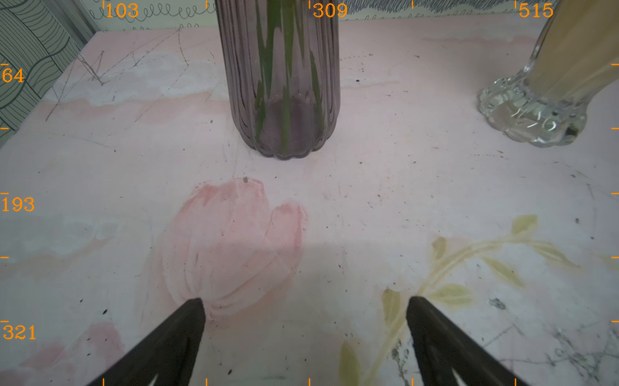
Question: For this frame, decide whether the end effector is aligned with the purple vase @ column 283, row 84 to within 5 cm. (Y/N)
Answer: N.

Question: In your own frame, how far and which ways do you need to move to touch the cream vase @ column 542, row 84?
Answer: Right by 21.3 cm, up by 7.8 cm, forward by 15.0 cm.

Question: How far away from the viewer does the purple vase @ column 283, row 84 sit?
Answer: ~14.9 cm.

